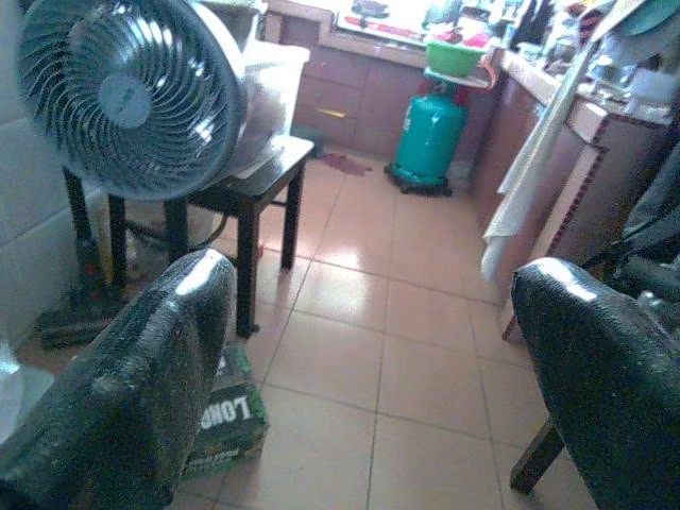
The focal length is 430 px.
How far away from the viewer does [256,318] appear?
1154mm

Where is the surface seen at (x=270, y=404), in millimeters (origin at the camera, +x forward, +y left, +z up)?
(944, 156, -343)

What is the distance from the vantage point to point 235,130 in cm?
51.1

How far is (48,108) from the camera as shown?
0.495 m

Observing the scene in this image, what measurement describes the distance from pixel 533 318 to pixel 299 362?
1.008 m

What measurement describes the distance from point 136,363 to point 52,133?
0.568 m

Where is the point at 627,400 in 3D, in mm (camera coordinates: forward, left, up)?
(64, -43, -23)

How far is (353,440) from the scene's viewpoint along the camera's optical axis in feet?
2.977

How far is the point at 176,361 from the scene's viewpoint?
6.9cm

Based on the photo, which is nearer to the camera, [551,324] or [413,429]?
[551,324]

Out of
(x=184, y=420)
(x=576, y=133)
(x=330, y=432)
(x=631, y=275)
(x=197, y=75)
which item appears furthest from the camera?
(x=576, y=133)

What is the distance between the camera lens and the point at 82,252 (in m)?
0.967

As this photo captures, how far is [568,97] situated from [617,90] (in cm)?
11.0

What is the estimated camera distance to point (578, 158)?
1.087m

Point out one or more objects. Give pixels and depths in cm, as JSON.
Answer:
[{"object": "small dark table", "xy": [261, 181], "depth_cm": 93.8}]

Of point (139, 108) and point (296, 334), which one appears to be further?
point (296, 334)

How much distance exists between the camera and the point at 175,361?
0.224 feet

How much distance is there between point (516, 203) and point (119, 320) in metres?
1.300
